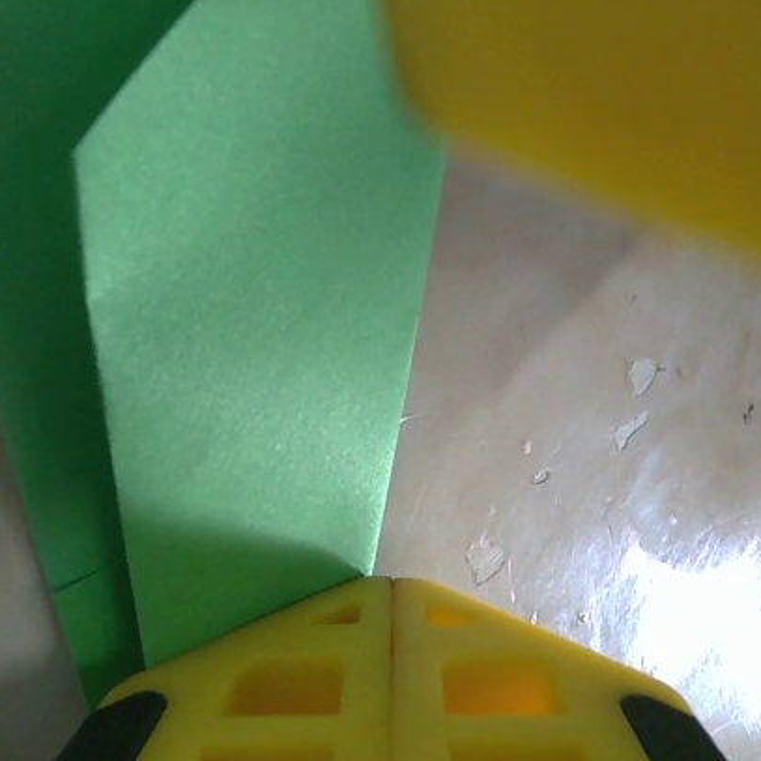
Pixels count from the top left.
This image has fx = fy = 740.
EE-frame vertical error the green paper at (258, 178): up: 57 mm
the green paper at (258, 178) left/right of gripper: left
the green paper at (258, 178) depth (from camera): 63 mm
